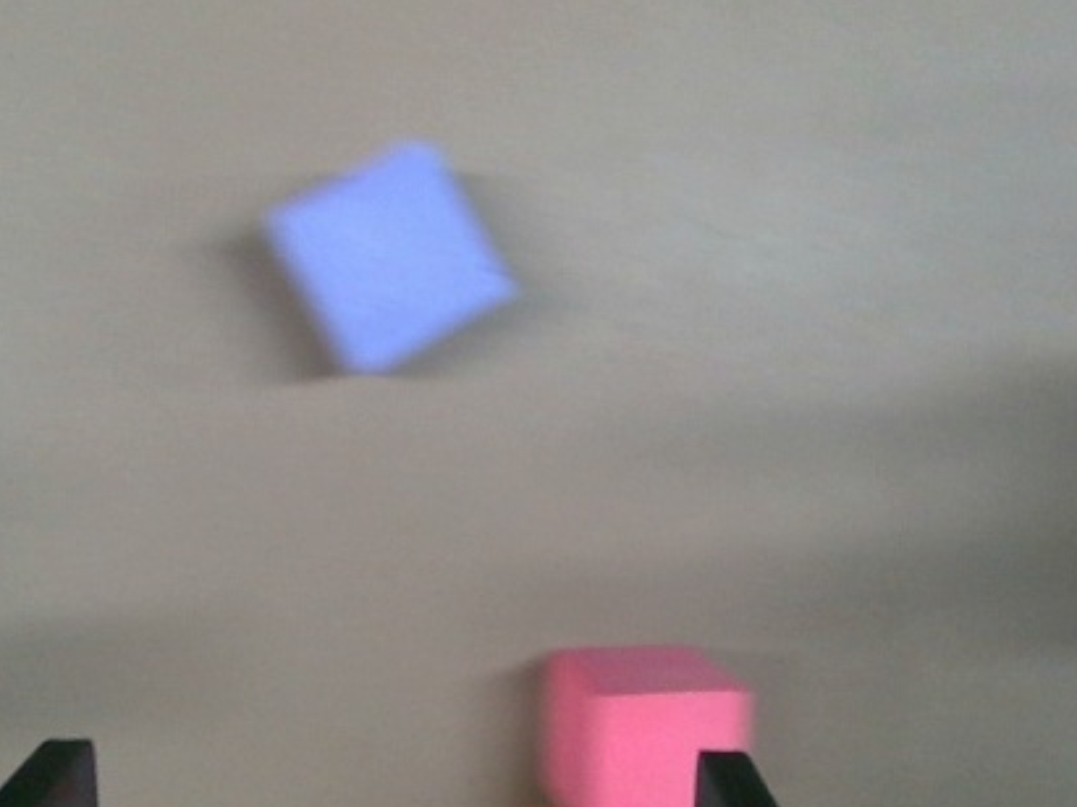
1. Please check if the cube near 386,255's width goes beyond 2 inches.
yes
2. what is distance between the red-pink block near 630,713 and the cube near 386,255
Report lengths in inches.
~7.6 inches
